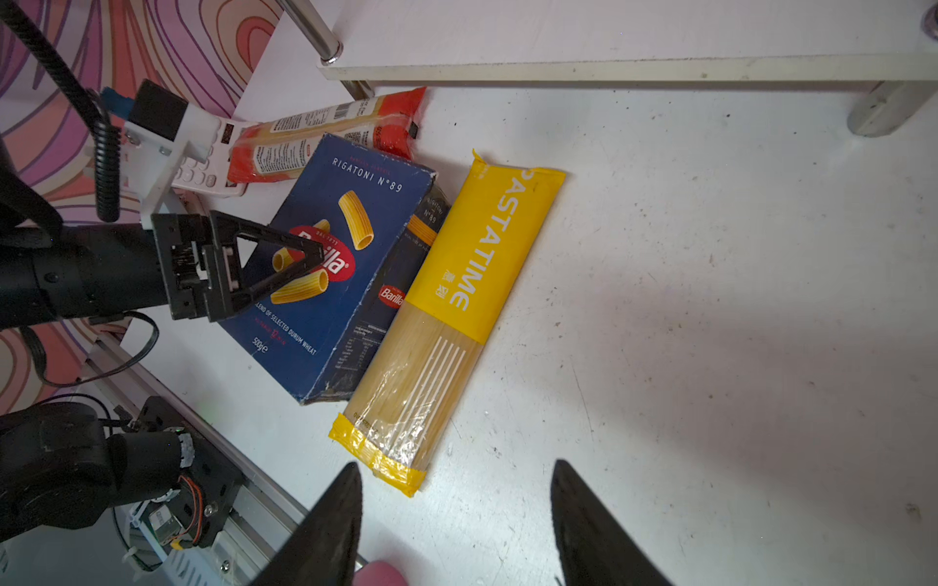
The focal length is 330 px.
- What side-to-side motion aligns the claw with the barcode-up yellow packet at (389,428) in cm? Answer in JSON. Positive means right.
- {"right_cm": -4.7}
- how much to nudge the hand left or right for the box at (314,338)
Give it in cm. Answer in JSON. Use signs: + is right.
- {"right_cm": -10.3}
